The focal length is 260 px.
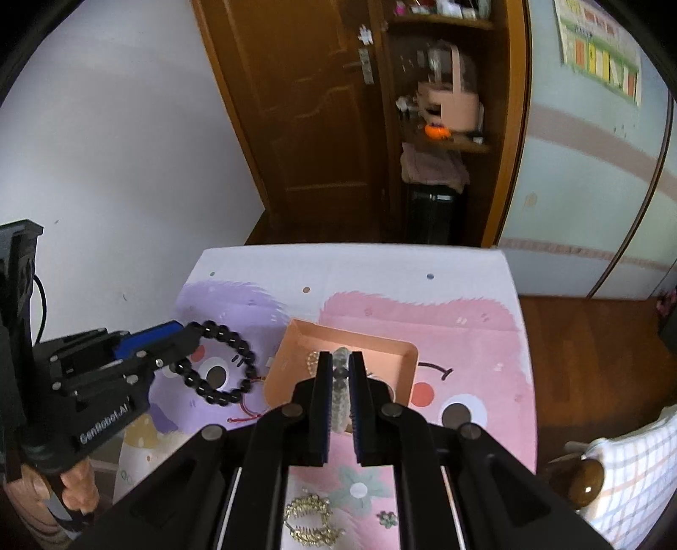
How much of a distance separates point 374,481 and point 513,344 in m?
0.28

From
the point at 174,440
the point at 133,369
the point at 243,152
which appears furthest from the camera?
the point at 243,152

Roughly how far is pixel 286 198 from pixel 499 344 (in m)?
1.61

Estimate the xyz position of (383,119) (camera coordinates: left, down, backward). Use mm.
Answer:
(-233, -890, -1114)

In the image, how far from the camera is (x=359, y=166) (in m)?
1.38

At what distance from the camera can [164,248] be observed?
923mm

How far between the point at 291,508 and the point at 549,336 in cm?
126.5

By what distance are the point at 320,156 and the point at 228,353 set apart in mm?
1312

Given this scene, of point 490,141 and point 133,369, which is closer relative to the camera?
point 133,369

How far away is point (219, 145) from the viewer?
114.5cm

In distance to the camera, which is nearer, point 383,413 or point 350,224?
point 383,413

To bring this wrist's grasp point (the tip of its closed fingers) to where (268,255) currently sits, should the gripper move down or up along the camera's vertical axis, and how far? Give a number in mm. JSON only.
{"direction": "up", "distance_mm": 109}

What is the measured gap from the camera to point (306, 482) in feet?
0.84

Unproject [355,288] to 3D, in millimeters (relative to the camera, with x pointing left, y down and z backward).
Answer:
(-28, -4, -429)

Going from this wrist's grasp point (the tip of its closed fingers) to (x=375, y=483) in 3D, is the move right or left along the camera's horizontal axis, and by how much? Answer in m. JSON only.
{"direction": "right", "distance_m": 0.042}

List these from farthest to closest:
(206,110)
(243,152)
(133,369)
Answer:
(243,152) → (206,110) → (133,369)

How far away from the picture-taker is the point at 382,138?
1.21 meters

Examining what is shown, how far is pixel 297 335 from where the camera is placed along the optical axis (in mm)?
370

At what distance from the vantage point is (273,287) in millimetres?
459

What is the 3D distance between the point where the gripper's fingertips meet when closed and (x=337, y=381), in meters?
0.01

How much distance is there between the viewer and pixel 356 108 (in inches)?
42.92

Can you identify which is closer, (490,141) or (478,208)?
(490,141)

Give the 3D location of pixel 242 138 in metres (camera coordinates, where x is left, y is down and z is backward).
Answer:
(0.575, -0.914, -1.273)

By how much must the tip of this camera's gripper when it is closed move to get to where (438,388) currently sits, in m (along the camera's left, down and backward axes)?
(-0.131, 0.092, -0.178)

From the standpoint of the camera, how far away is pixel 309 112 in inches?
44.61

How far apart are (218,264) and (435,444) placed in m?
0.56

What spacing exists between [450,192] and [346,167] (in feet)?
2.20
